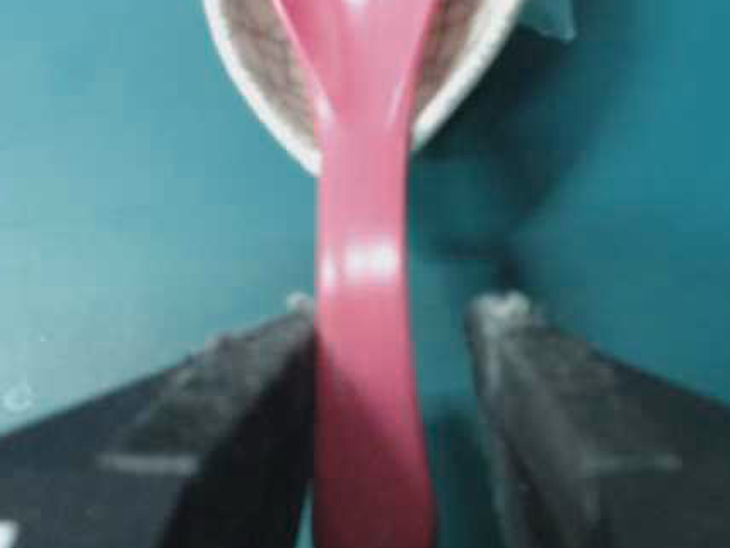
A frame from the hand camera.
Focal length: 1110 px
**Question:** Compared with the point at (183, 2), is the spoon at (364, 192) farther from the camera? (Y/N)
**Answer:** N.

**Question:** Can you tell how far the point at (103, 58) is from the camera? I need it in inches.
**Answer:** 9.2

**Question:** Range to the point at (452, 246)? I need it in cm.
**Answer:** 20.2

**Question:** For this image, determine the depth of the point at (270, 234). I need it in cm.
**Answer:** 21.1

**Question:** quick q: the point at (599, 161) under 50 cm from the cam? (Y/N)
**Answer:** Y.

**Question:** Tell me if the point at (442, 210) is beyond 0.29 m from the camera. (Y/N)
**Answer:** N.

